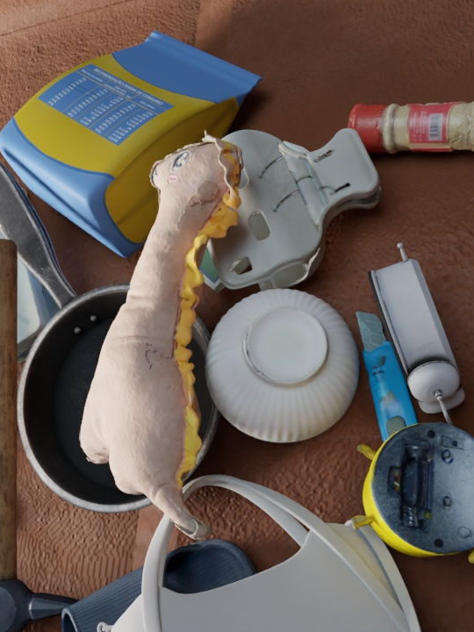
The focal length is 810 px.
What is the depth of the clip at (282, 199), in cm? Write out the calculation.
Edge pixels: (352, 129), (208, 285)
Real span across the line of sight ≈ 17.1 cm
Span in the image = sqrt((352 - 208)^2 + (285 - 129)^2) = 212 px
Depth = focal length * real span / span in the image = 810 * 17.1 / 212 = 65.3 cm
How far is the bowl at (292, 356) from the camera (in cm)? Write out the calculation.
Edge pixels: (283, 288), (283, 443)
Real span across the line of sight ≈ 11.3 cm
Span in the image = 443 - 288 = 155 px
Depth = focal length * real span / span in the image = 810 * 11.3 / 155 = 59.1 cm
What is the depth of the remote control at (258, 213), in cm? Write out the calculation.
Edge pixels: (262, 131), (262, 289)
Real span across the line of sight ≈ 13.6 cm
Span in the image = 289 - 131 = 158 px
Depth = focal length * real span / span in the image = 810 * 13.6 / 158 = 69.7 cm
